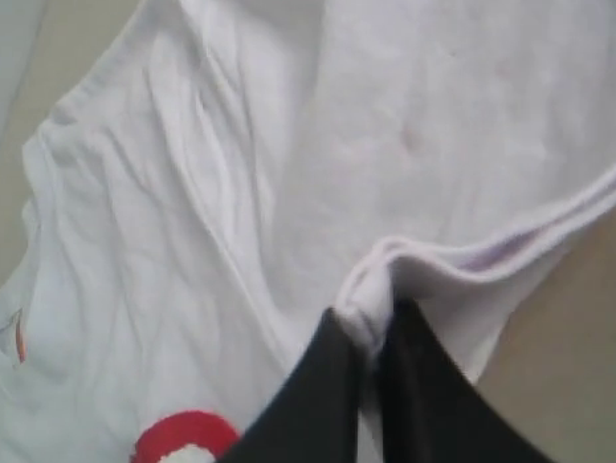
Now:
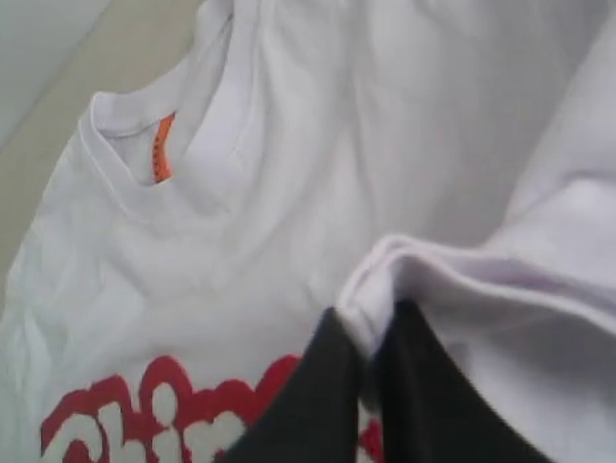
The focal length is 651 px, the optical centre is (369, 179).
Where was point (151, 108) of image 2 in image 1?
[12, 300]
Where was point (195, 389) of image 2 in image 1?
out of view
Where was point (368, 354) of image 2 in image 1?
on the gripper
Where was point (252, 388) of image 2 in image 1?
out of view
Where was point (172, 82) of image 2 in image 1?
[22, 274]
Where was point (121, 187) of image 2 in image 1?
[2, 376]
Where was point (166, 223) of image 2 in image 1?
[34, 398]
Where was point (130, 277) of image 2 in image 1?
[20, 454]
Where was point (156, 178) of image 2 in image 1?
[20, 360]
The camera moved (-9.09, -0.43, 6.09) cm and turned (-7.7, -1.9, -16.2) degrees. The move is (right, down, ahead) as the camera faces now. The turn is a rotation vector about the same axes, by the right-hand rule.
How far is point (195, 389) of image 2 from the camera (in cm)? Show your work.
In image 1: out of view, so can't triangulate
Estimated depth ~ 26.7 cm
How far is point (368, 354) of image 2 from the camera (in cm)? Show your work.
In image 1: it moves with the camera, so can't triangulate
Estimated depth ~ 10.3 cm
